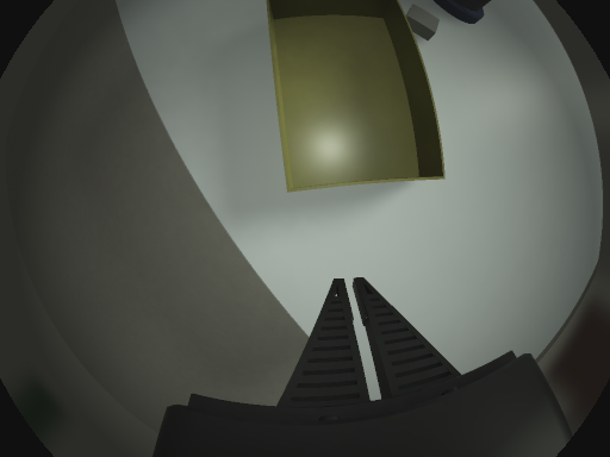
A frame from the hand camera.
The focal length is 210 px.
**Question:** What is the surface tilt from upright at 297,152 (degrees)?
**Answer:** 90

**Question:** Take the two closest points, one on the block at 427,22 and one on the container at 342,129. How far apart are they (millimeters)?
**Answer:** 18

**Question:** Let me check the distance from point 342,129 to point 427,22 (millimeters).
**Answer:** 163

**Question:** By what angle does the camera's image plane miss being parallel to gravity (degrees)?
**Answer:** 78

